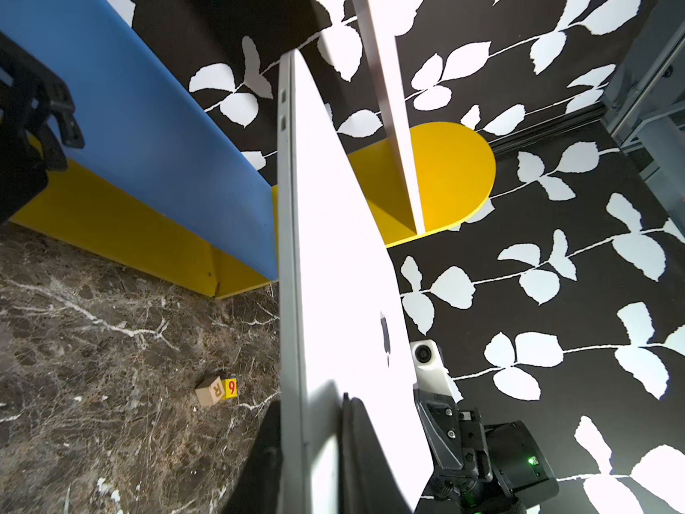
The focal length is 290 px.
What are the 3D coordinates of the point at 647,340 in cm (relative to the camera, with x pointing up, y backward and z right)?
(-15.8, -65.2, 61.4)

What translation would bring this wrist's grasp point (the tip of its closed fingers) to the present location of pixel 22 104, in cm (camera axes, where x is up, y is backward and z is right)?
(12.2, -3.6, -15.7)

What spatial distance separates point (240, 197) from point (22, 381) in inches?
12.86

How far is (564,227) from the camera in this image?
2.470 ft

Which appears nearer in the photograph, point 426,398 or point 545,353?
point 426,398

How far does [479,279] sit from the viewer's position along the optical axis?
0.774 m

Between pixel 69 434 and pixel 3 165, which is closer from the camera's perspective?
pixel 3 165

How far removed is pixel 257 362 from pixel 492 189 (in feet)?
2.443

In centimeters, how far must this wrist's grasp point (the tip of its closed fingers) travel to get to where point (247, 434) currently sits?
55.1

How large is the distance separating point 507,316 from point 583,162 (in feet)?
1.373

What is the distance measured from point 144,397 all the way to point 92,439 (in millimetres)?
71

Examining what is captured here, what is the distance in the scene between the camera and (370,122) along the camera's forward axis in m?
0.677

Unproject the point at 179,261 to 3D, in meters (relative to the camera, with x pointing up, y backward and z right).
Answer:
(-0.007, -0.470, -0.282)

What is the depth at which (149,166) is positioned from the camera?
0.291 meters

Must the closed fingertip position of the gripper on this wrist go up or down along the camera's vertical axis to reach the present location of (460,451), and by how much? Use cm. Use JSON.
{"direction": "down", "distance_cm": 13.1}

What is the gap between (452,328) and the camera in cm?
75.9

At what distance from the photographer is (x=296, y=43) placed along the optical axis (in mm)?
491

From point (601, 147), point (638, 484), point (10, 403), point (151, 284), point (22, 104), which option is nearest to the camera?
point (22, 104)

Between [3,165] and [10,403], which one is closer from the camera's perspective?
[3,165]

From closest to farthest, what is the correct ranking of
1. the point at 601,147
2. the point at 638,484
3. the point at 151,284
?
the point at 151,284 < the point at 638,484 < the point at 601,147

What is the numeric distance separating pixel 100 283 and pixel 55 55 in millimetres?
240

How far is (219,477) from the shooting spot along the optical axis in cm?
45.6

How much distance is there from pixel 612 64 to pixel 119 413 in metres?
1.097

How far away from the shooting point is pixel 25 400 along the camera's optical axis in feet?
0.824

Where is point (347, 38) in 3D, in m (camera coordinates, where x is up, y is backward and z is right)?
(0.361, -0.500, 0.007)

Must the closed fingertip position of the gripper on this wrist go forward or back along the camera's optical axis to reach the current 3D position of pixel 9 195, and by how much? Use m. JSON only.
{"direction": "forward", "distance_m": 0.041}

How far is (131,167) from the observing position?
0.268 m
